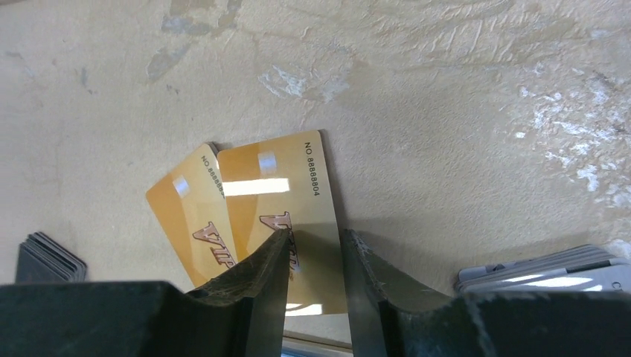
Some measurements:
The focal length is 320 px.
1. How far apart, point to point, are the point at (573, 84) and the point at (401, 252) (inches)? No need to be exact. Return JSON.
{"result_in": 4}
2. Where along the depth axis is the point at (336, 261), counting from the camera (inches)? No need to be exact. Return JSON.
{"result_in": 6}
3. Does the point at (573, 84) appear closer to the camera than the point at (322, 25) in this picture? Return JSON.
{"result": true}
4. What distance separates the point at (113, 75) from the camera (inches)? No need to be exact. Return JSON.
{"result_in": 8}
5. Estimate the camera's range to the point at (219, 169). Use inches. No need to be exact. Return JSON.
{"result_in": 6}
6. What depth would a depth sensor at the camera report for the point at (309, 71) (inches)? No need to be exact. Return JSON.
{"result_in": 6}
